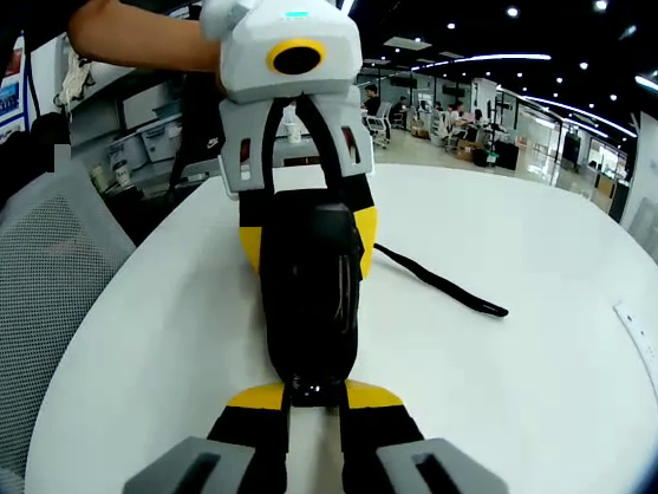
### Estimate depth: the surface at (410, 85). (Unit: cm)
476 cm.

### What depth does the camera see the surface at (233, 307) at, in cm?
18 cm.

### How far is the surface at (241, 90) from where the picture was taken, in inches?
4 in.

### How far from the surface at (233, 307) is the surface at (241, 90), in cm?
15 cm.

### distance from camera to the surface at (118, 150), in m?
0.95 m.

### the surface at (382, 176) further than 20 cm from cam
Yes.

